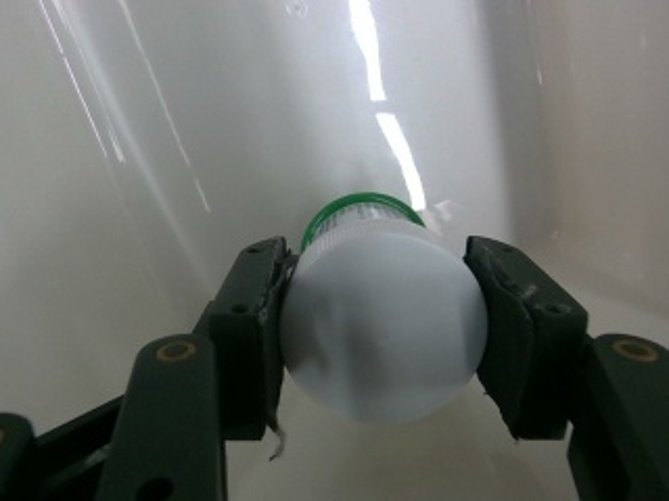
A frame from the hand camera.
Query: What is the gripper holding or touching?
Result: A container with a round white lid
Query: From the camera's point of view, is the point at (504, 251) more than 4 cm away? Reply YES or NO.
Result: YES
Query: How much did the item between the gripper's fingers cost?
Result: I can't tell its price from the photo.
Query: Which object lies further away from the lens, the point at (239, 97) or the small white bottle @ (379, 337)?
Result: the point at (239, 97)
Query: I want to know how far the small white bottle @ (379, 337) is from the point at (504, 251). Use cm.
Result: ~3.3 cm
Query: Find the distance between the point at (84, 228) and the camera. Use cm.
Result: ~15.4 cm
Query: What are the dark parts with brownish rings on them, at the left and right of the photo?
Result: Parts of the robot's gripper
